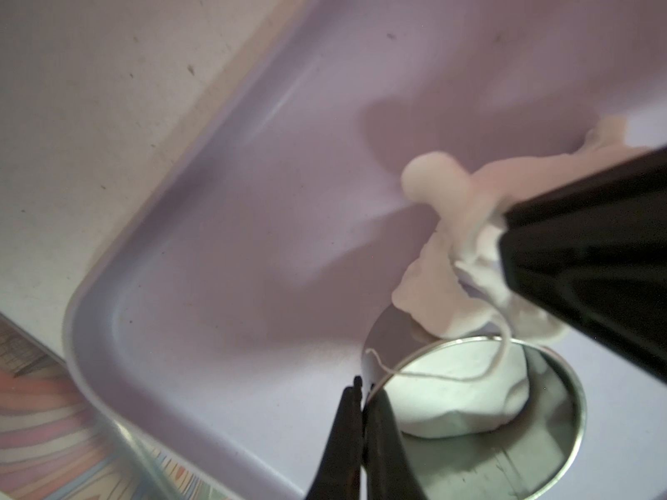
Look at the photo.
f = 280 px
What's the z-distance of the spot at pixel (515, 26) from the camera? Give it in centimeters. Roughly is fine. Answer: 8 cm
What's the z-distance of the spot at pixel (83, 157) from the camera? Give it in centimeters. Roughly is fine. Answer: 10 cm
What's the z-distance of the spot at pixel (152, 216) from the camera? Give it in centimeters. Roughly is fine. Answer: 11 cm
